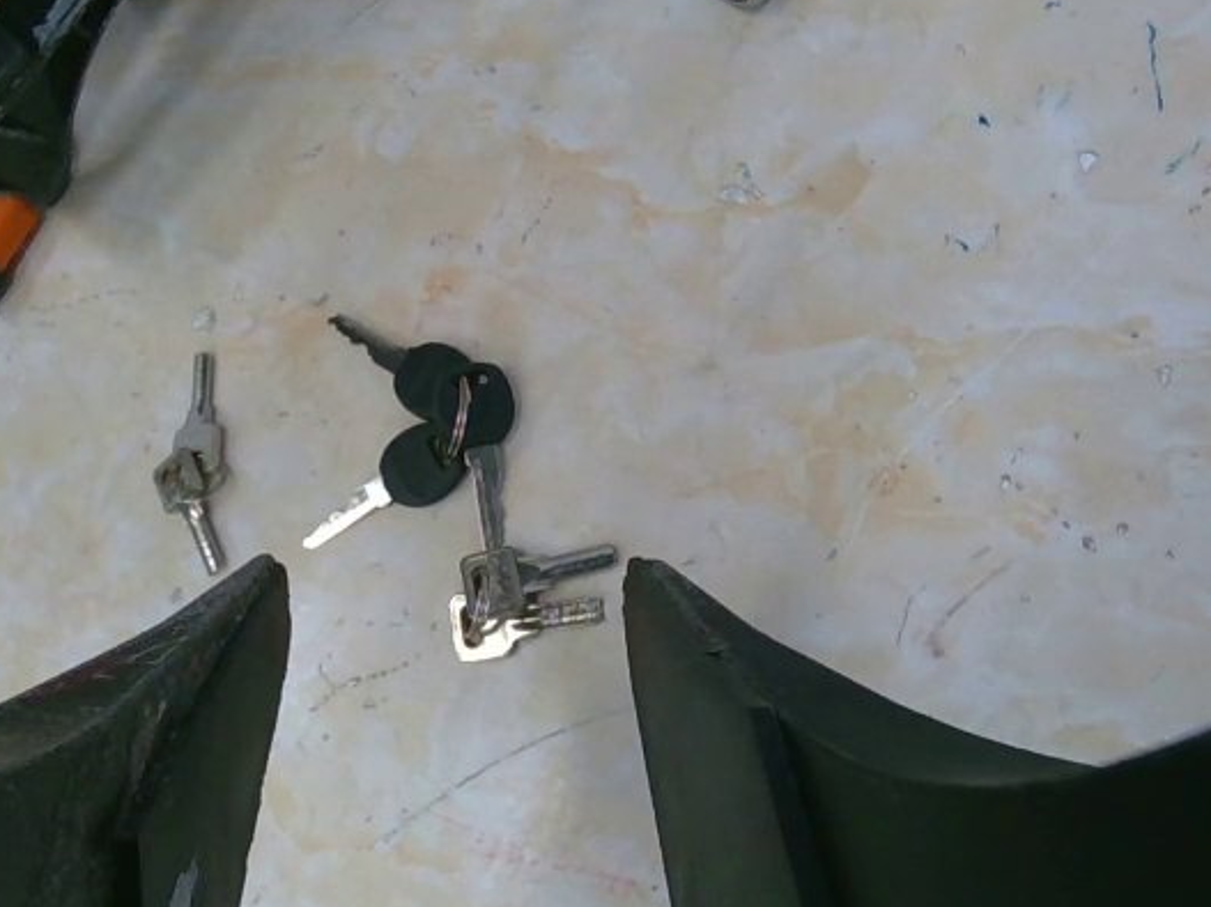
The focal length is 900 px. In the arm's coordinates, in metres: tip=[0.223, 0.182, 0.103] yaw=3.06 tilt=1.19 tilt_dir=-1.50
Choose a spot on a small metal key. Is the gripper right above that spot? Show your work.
Small metal key: at (492, 641)
Spot straight below the gripper: (582, 629)
Offset right in the picture ≈ -0.024 m
Offset up in the picture ≈ -0.003 m
Picture right, in the arm's axes = (cos(yaw), sin(yaw)) = (cos(3.06), sin(3.06)) = (-0.997, 0.082)
Picture up, in the arm's axes = (-sin(yaw), cos(yaw)) = (-0.082, -0.997)
Move = offset right · picture right + offset up · picture up = -0.024 · (-0.997, 0.082) + (-0.003) · (-0.082, -0.997) = (0.024, 0.001) m
New position = tip + move = (0.223, 0.182) + (0.024, 0.001) = (0.247, 0.183) m
Distance to move = √(0.024² + 0.001²) = 0.024 m
Lined up (within 0.02 m)? 0.024 ≥ 0.02, so no
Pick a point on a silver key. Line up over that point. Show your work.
Silver key: at (371, 499)
Spot straight below the gripper: (582, 629)
Offset right in the picture ≈ -0.061 m
Offset up in the picture ≈ 0.038 m
Picture right, in the arm's axes = (cos(yaw), sin(yaw)) = (cos(3.06), sin(3.06)) = (-0.997, 0.082)
Picture up, in the arm's axes = (-sin(yaw), cos(yaw)) = (-0.082, -0.997)
Move = offset right · picture right + offset up · picture up = -0.061 · (-0.997, 0.082) + 0.038 · (-0.082, -0.997) = (0.058, -0.043) m
New position = tip + move = (0.223, 0.182) + (0.058, -0.043) = (0.281, 0.139) m
Distance to move = √(0.058² + (-0.043)²) = 0.072 m
Lined up to begin with (within 0.02 m)? 0.072 ≥ 0.02, so no
